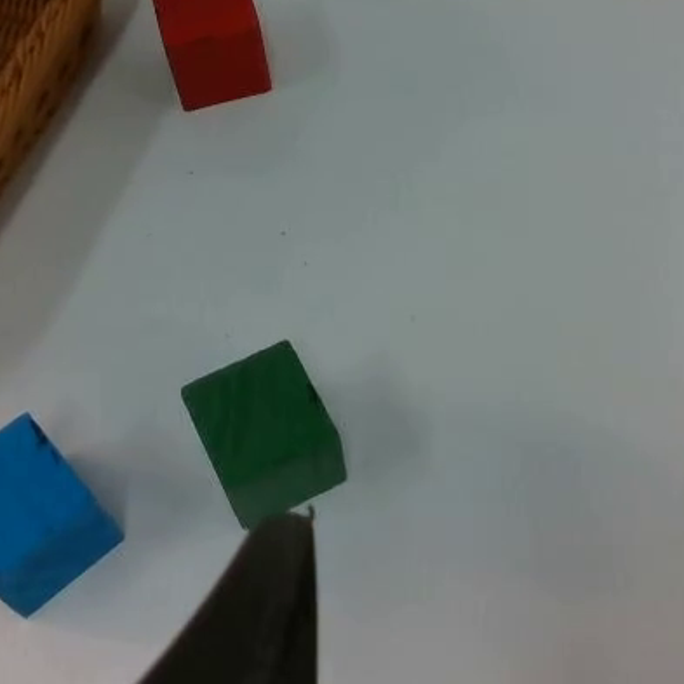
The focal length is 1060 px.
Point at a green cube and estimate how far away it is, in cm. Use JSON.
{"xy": [263, 432], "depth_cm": 41.0}
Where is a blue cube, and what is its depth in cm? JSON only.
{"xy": [21, 510], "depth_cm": 40.2}
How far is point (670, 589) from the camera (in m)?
0.420
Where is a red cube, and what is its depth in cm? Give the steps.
Location: (207, 35)
Opposite edges: (165, 47), (259, 24)
Size in pixels = √((259 - 165)² + (47 - 24)²) = 97 px
Physical size ≈ 4.8 cm
Distance from the camera = focal length · physical size / size in pixels = 1060 · 4.8 / 97 = 52.5 cm
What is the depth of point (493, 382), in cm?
47.1
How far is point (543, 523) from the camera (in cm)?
43.7
